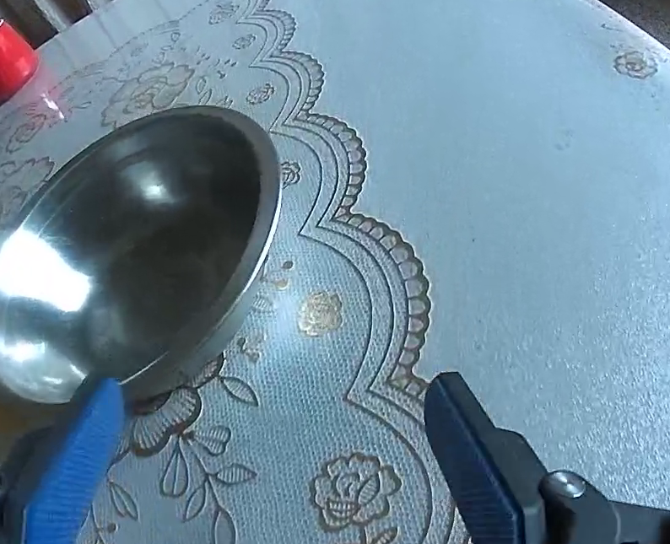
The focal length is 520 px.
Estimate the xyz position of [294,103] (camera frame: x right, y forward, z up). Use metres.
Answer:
(-0.025, 0.317, 0.107)

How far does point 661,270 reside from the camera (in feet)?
0.596

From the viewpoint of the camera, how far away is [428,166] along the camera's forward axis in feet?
0.825

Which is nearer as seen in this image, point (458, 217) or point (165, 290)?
point (458, 217)

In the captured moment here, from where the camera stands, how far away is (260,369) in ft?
0.714

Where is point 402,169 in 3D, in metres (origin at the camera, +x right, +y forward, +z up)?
(0.034, 0.256, 0.051)

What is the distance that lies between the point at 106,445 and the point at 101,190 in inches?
8.02

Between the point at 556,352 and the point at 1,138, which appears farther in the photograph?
the point at 1,138

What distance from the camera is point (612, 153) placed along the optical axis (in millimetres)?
220

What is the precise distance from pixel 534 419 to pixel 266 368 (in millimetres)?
112

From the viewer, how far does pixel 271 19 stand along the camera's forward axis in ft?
1.311

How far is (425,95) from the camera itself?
28.2 centimetres

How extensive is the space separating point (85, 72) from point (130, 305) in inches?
14.08

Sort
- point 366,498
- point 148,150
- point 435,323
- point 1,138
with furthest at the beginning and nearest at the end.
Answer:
point 1,138 > point 148,150 > point 435,323 > point 366,498

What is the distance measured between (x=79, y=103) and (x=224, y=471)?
0.400m

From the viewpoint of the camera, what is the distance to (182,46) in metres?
0.428

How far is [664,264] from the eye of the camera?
0.183 m

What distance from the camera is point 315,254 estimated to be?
0.798ft

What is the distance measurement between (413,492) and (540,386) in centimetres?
5.9

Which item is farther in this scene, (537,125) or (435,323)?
(537,125)

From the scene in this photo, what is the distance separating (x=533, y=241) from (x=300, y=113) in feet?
0.550

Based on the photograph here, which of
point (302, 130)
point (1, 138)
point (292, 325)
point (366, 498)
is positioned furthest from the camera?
point (1, 138)

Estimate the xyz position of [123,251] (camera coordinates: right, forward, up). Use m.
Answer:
(-0.120, 0.277, 0.011)
